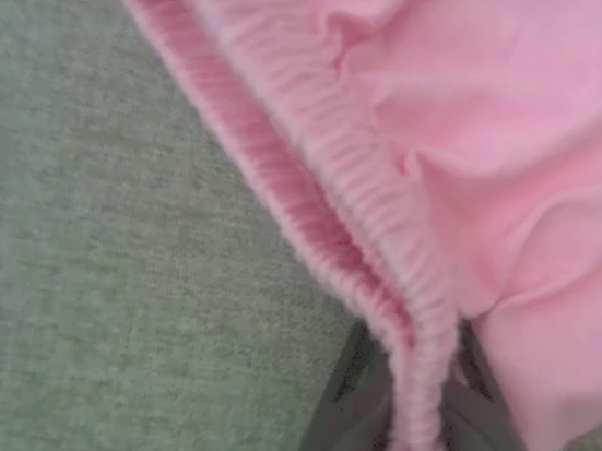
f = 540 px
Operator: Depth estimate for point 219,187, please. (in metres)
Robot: 0.10 m
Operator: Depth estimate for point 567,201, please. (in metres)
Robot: 0.09 m
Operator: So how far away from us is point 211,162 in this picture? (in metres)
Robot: 0.11 m
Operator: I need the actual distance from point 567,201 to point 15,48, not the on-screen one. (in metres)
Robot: 0.10 m
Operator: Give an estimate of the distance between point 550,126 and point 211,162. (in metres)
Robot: 0.06 m
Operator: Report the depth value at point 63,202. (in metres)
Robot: 0.10 m
